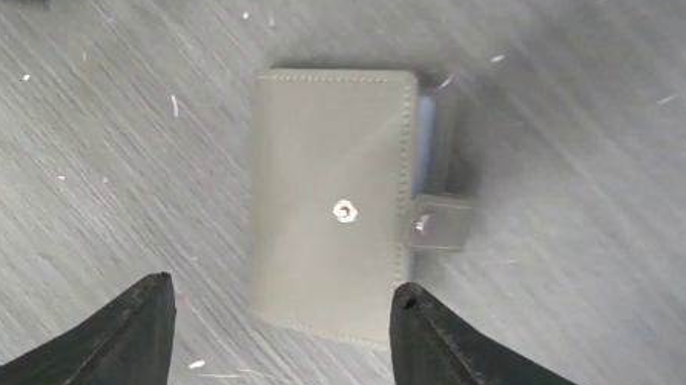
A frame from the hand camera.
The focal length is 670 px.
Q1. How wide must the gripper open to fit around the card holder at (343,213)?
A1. 8.6 centimetres.

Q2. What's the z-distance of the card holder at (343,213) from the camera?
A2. 25.5 centimetres.

